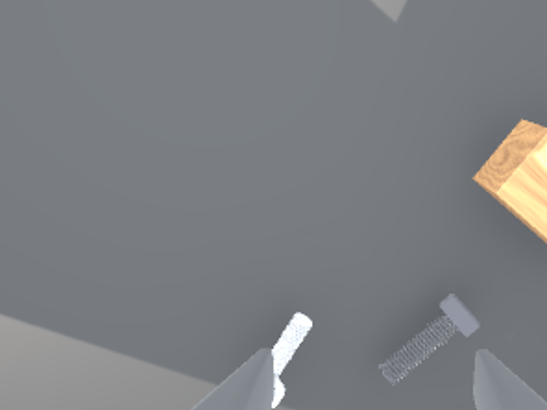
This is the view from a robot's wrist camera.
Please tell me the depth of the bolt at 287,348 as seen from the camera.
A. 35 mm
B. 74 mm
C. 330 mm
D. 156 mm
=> D. 156 mm
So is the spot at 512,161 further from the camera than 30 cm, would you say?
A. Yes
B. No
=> B. No
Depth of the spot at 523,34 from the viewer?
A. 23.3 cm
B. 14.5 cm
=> B. 14.5 cm
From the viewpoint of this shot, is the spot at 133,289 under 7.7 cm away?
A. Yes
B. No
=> B. No
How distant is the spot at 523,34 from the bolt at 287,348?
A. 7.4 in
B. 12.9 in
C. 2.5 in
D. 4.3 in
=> D. 4.3 in
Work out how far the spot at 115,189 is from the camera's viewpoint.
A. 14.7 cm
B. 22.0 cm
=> A. 14.7 cm
